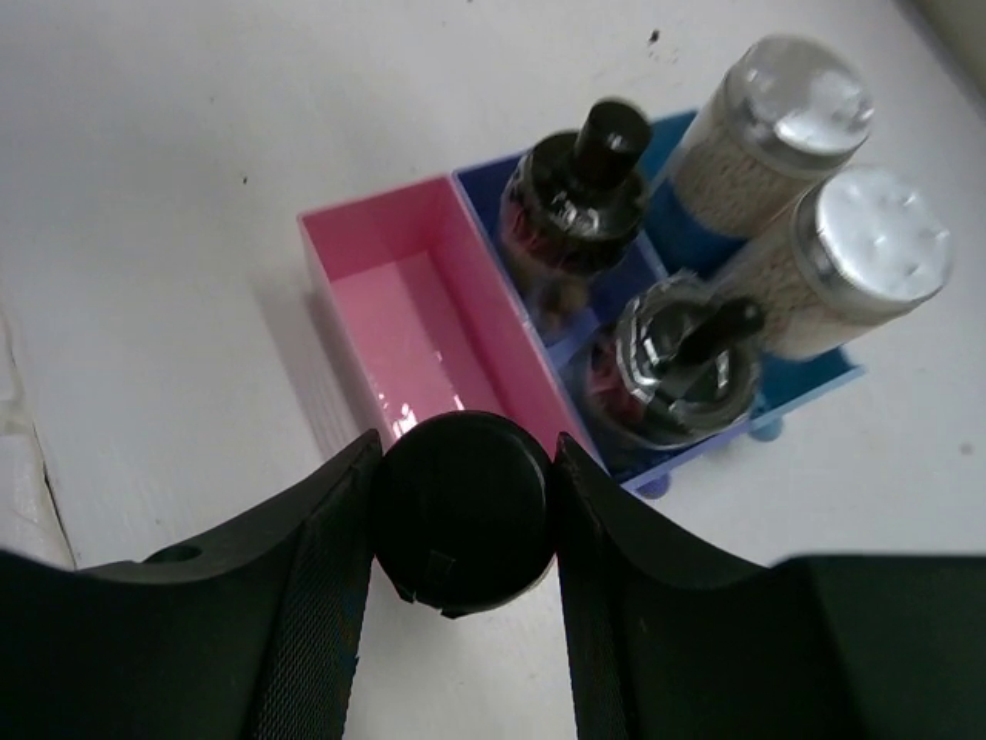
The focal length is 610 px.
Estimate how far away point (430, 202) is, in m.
0.298
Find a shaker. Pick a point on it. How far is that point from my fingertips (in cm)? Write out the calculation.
Where the fingertips would meet: at (467, 446), depth ≈ 14.9 cm
Shaker: at (857, 253), depth ≈ 21.1 cm
Ahead = object depth − fingertip depth = 21.1 − 14.9 = 6.2 cm
Right of the fingertips ≈ 13.5 cm
Down from the fingertips ≈ -6.1 cm
Distance = √(ahead² + right² + down²) = √(6.2² + 13.5² + (-6.1)²) = 16.1 cm
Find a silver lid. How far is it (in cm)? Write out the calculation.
Pixel: (798, 107)
Edges: (743, 59), (852, 151)
Size in pixels = √((852 − 743)² + (151 − 59)²) = 143 px
Real size ≈ 5.5 cm
Distance from the camera = focal length × real size ÷ size in pixels = 610 × 5.5 ÷ 143 = 23.5 cm
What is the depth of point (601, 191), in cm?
23.7
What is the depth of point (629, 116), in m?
0.219
